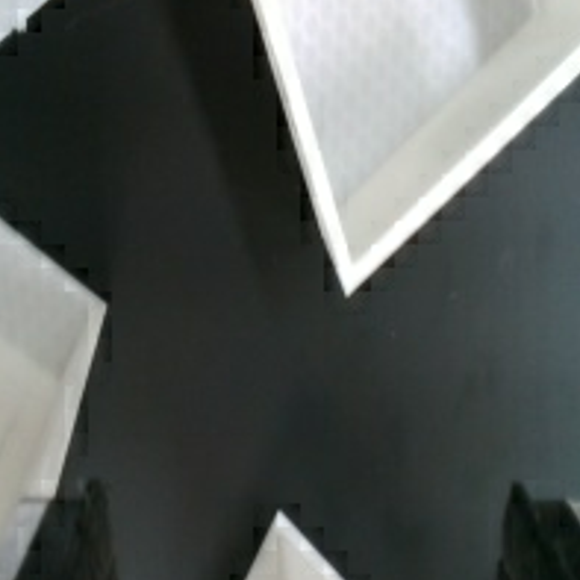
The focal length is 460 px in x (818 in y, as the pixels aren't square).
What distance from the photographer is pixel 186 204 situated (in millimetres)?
189

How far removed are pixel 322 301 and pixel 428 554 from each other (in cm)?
9.6

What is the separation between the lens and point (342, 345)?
8.23 inches

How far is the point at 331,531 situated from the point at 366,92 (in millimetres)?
117

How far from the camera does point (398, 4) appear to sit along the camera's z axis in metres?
0.18

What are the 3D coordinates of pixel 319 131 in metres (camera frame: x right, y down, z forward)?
(0.012, -0.036, 0.189)

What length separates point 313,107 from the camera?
7.37 inches

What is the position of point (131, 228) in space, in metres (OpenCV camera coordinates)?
(-0.065, -0.014, 0.188)

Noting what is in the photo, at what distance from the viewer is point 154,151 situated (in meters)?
0.18

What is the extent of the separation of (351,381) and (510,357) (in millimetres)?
76

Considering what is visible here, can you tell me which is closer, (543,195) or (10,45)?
(10,45)

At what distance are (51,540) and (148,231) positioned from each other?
122 millimetres

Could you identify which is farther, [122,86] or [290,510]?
[290,510]

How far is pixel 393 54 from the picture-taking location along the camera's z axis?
18.7 cm

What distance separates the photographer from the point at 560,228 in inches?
8.34

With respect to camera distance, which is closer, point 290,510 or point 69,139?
point 69,139

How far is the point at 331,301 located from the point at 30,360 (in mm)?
126

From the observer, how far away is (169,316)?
196mm

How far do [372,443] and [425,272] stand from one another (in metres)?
0.05

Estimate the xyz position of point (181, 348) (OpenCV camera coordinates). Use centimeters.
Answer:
(-4.7, 1.4, 20.0)

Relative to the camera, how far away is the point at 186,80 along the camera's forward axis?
0.591 ft
